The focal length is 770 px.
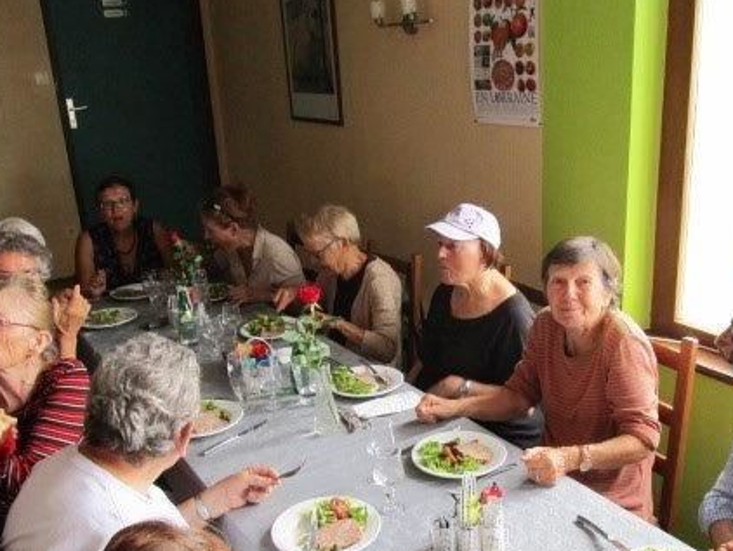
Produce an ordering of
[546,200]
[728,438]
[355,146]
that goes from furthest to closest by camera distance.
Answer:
1. [355,146]
2. [546,200]
3. [728,438]

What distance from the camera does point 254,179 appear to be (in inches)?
220

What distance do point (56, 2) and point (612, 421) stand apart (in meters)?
4.66

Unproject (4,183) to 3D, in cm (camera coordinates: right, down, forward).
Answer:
(-234, -59, 511)

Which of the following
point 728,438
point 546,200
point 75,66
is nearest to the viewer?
point 728,438

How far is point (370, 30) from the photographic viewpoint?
391 centimetres

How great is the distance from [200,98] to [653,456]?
4.67 metres

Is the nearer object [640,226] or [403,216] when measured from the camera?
[640,226]

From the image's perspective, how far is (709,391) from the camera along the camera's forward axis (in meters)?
2.31

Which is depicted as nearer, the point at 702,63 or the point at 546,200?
the point at 702,63

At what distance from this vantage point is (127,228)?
3825 millimetres

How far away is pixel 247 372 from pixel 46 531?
91 cm

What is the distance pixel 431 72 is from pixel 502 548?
2.54m

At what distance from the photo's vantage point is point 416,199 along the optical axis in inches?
150

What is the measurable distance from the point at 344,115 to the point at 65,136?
6.96 feet

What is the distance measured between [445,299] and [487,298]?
21 cm

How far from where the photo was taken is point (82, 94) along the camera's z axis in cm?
531

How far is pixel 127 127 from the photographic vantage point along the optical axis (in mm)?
5490

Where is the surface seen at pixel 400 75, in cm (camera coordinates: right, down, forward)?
(17, -95, 375)

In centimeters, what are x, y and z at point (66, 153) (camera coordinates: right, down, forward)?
(-200, -81, 530)

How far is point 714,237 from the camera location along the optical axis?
8.26ft

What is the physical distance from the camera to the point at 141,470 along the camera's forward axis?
1478 mm
